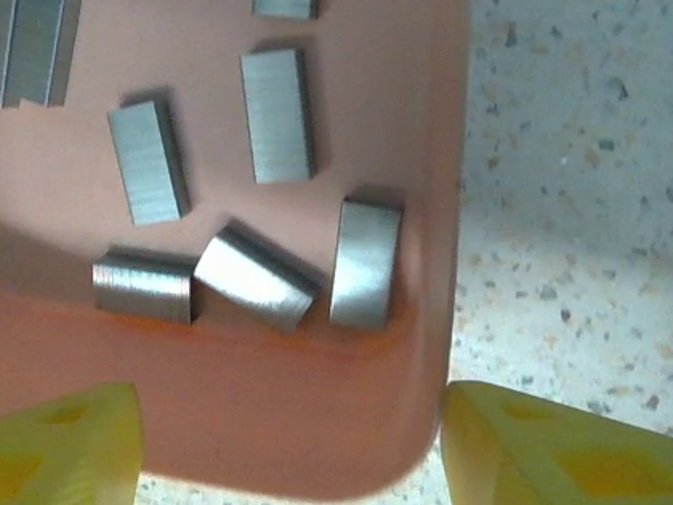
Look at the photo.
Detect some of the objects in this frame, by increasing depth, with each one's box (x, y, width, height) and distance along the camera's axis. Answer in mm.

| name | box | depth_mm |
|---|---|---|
| silver metal block | [240, 48, 74, 135] | 129 |
| silver metal block | [330, 199, 72, 131] | 130 |
| silver metal block | [109, 99, 80, 127] | 140 |
| silver metal block | [194, 224, 125, 108] | 141 |
| silver metal block | [93, 250, 102, 74] | 148 |

